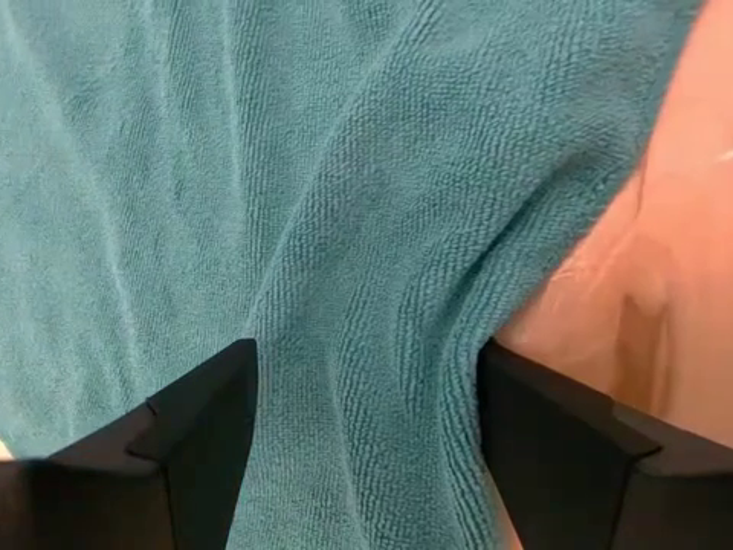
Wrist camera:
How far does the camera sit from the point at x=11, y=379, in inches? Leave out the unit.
7
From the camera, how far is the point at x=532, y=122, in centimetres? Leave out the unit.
10
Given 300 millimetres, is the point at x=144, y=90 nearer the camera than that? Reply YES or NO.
YES.
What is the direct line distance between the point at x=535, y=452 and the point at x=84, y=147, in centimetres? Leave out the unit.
16
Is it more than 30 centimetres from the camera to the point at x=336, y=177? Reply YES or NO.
NO.
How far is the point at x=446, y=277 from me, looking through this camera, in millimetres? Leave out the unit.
107
